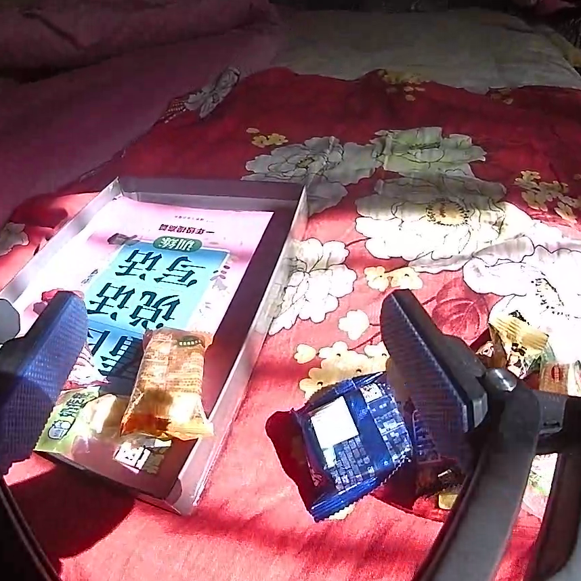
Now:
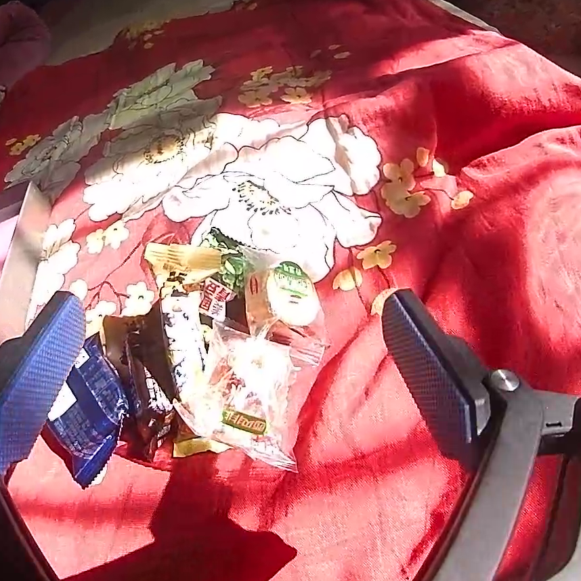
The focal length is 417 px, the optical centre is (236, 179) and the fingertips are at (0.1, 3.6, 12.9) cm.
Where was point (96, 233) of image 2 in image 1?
[378, 270]
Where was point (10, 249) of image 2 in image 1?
[271, 247]
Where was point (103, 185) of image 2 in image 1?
[381, 223]
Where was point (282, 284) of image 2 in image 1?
[575, 378]
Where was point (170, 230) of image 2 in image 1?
[468, 297]
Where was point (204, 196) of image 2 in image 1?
[503, 277]
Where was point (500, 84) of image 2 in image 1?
out of view
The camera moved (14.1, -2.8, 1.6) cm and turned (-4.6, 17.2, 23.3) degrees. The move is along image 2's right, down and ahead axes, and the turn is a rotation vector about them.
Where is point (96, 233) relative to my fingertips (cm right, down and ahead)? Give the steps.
In image 1: (378, 270)
Lens distortion: too large to triangulate
Depth ~ 31.4 cm
Right of the camera ~ -11.1 cm
Down from the camera ~ 4.3 cm
Offset = (right, down, depth) - fingertips = (-11.1, 4.3, 31.4) - (0.1, 3.6, 12.9) = (-11.2, 0.7, 18.5) cm
Between the fingers? no
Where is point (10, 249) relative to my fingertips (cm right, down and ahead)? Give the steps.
In image 1: (271, 247)
Lens distortion: too large to triangulate
Depth ~ 30.0 cm
Right of the camera ~ -18.4 cm
Down from the camera ~ 5.7 cm
Offset = (right, down, depth) - fingertips = (-18.4, 5.7, 30.0) - (0.1, 3.6, 12.9) = (-18.5, 2.1, 17.1) cm
Between the fingers? no
